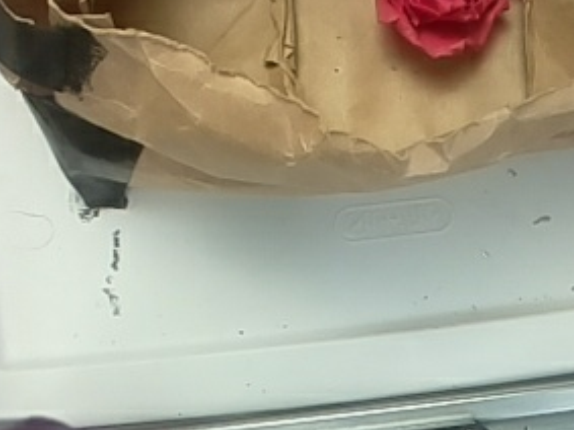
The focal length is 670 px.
Query: Need depth of the big crumpled brown paper bag @ (317,124) from the camera. In cm, please. A rough figure will do. Leave out the unit.
Result: 15
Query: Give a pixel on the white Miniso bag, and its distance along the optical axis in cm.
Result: Not in this picture
